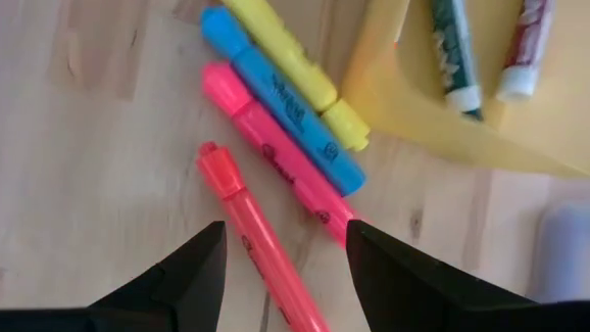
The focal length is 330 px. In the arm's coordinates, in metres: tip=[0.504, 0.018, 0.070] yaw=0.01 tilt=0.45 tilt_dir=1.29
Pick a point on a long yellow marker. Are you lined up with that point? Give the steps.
Long yellow marker: pixel (271, 40)
Going straight down, the gripper lands at: (265, 226)
Offset right in the picture ≈ 0.002 m
Offset up in the picture ≈ 0.095 m
Picture right, in the arm's axes = (cos(yaw), sin(yaw)) = (cos(0.01), sin(0.01)) = (1.000, 0.010)
Picture up, in the arm's axes = (-sin(yaw), cos(yaw)) = (-0.010, 1.000)
Move = offset right * picture right + offset up * picture up = 0.002 * (1.000, 0.010) + 0.095 * (-0.010, 1.000) = (0.001, 0.095) m
Goal = tip + move = (0.504, 0.018) + (0.001, 0.095) = (0.505, 0.113) m
Distance to move = sqrt(0.001^2 + 0.095^2) = 0.095 m
Lined up (within 0.02 m)? 0.095 >= 0.02, so no
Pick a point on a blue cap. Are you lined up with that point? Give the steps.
Blue cap: pixel (224, 32)
Going straight down, the gripper lands at: (265, 226)
Offset right in the picture ≈ -0.022 m
Offset up in the picture ≈ 0.097 m
Picture right, in the arm's axes = (cos(yaw), sin(yaw)) = (cos(0.01), sin(0.01)) = (1.000, 0.010)
Picture up, in the arm's axes = (-sin(yaw), cos(yaw)) = (-0.010, 1.000)
Move = offset right * picture right + offset up * picture up = -0.022 * (1.000, 0.010) + 0.097 * (-0.010, 1.000) = (-0.023, 0.097) m
Goal = tip + move = (0.504, 0.018) + (-0.023, 0.097) = (0.481, 0.115) m
Distance to move = sqrt((-0.023)^2 + 0.097^2) = 0.100 m
Lined up (within 0.02 m)? 0.100 >= 0.02, so no
